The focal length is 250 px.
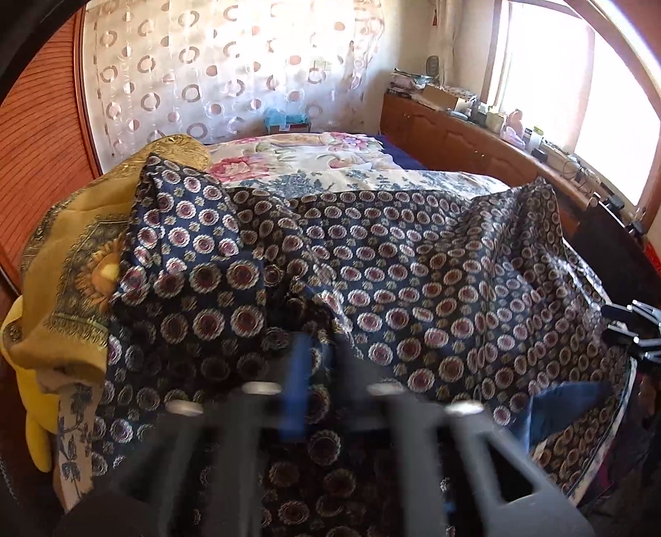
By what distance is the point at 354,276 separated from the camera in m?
0.191

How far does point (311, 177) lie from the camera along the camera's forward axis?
293 mm

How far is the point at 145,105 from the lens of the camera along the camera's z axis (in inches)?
44.91

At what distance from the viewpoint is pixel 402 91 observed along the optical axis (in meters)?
1.595

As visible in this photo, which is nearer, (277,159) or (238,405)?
(238,405)

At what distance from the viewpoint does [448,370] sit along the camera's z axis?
0.130 meters

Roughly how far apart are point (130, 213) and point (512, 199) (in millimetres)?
405

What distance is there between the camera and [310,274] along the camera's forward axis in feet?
0.510

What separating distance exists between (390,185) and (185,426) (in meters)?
0.318

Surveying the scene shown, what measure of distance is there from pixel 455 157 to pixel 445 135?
177 mm

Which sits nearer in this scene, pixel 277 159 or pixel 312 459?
pixel 312 459

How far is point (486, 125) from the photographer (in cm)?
126.9

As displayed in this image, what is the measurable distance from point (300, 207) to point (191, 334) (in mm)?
161

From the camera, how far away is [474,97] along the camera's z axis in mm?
1267

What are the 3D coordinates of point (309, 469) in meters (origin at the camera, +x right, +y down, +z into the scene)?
(-0.007, 0.090, 0.096)

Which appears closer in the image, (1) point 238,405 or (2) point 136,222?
(1) point 238,405

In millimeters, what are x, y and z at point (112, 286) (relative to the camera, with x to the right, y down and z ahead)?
(-117, 4, 106)

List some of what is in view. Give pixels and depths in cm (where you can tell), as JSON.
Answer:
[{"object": "sheer curtain", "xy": [231, 70], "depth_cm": 124.4}, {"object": "floral bedspread", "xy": [314, 157], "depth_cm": 101.8}, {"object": "yellow-gold cloth", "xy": [70, 264]}]
